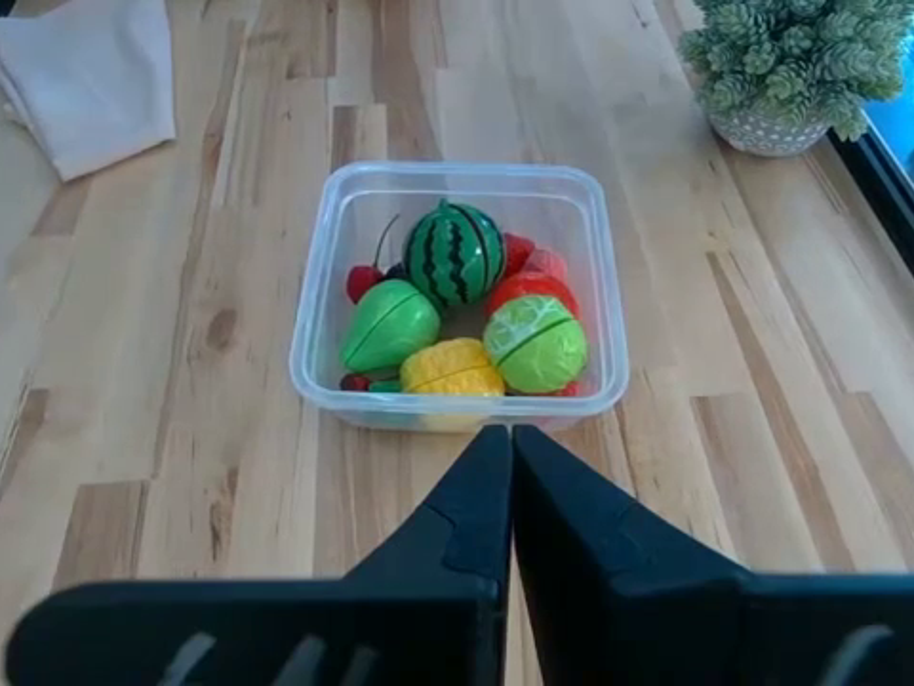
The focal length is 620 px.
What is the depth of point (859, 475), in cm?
34.6
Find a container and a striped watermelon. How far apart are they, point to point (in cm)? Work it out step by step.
Container: pixel (545, 202), depth ≈ 40.1 cm
Striped watermelon: pixel (456, 246), depth ≈ 36.9 cm
Gap across the image ≈ 6.7 cm
Depth gap = 40.1 − 36.9 = 3.2 cm
Straight-line distance = √(gap across the image² + depth gap²) = √(6.7² + 3.2²) = 7.4 cm
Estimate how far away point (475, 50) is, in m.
0.567
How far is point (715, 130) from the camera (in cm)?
50.9
